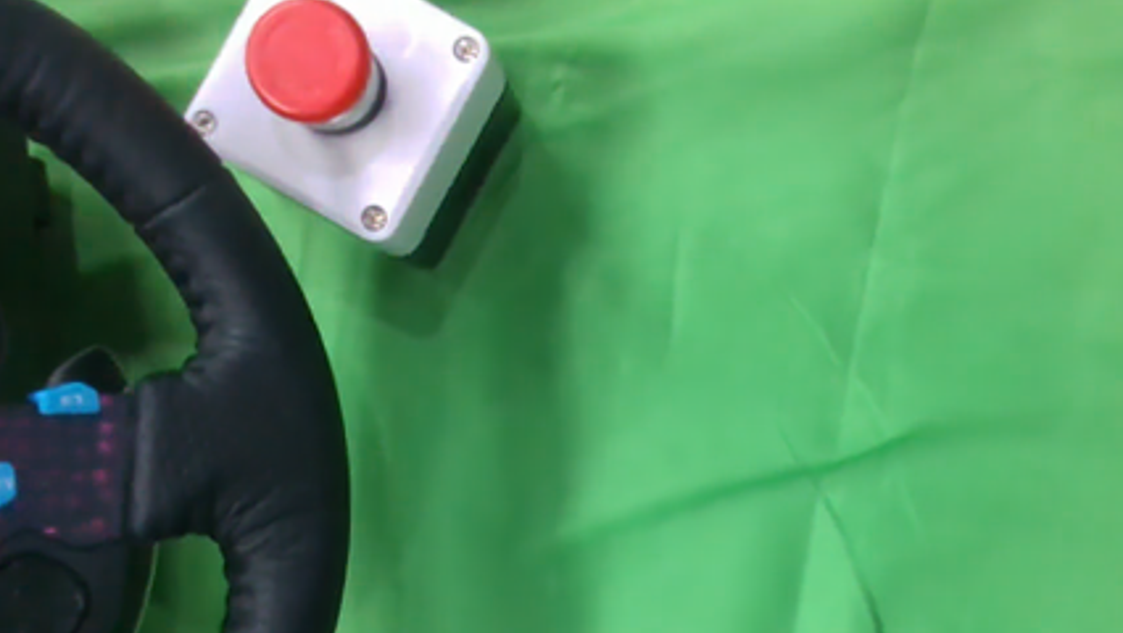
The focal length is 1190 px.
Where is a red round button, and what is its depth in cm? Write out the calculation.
Location: (354, 106)
Opposite edges: (253, 93), (368, 40)
Span in the image = sqrt((368 - 253)^2 + (93 - 40)^2) = 127 px
Real span: about 3.4 cm
Distance from the camera = focal length * real span / span in the image = 1190 * 3.4 / 127 = 31.9 cm
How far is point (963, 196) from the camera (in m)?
0.419
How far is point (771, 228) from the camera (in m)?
0.419
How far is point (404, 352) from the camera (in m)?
0.419
